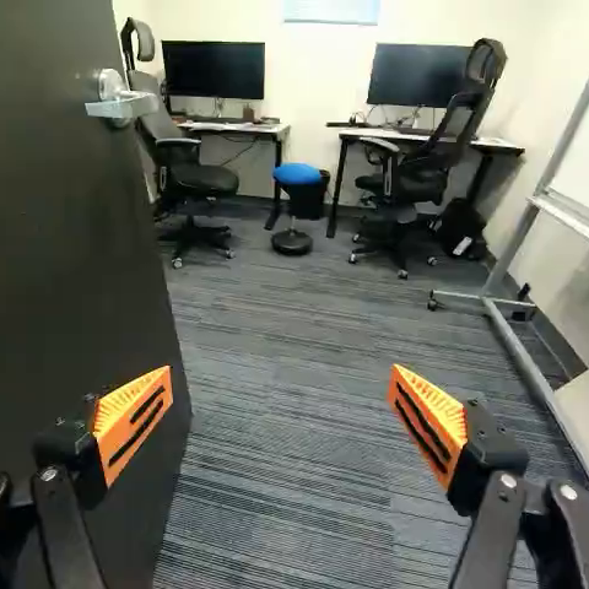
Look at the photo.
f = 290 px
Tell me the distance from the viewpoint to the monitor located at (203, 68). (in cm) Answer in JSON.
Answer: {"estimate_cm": 227}
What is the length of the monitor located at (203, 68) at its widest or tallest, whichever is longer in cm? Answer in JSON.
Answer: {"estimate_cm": 79}
